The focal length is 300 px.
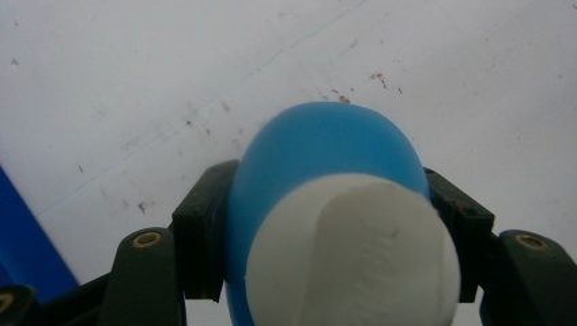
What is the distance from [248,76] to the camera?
9.25 inches

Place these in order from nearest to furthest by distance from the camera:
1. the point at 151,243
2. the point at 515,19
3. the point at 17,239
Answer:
the point at 151,243 → the point at 17,239 → the point at 515,19

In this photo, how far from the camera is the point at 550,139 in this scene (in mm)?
232

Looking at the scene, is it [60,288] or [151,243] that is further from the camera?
[60,288]

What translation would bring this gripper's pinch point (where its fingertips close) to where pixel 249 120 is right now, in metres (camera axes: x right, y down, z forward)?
(-0.041, -0.042, 0.121)

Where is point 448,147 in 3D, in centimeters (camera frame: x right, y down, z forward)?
(12.7, -1.3, 23.3)

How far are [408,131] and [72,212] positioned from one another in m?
0.28

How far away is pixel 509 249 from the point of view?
6.4 cm

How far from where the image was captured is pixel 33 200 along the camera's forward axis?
235 mm

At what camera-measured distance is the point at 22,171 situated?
0.23 m

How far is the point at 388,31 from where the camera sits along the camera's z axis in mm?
235

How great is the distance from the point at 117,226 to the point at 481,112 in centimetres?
30.3

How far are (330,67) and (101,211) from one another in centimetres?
21.6

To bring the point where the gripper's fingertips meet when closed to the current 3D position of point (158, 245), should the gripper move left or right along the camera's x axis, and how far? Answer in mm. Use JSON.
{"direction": "left", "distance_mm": 39}

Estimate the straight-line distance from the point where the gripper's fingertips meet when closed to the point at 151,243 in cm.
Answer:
6.3

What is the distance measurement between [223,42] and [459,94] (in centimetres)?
19.2

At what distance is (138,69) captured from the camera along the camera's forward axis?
23.6cm

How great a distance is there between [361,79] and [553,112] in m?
0.15

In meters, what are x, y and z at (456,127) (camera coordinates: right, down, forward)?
(0.133, -0.029, 0.234)

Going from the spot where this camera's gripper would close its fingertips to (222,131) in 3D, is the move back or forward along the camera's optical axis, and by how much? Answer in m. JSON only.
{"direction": "forward", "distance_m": 0.121}

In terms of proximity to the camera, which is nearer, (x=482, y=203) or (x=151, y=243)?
(x=151, y=243)

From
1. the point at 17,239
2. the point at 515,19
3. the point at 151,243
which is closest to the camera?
the point at 151,243

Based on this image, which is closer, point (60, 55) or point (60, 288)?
point (60, 288)

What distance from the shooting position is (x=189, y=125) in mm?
235

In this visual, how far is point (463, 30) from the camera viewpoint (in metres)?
0.23

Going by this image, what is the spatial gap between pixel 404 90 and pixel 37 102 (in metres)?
0.29

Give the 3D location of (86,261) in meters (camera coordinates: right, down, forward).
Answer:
(-0.161, 0.078, 0.234)
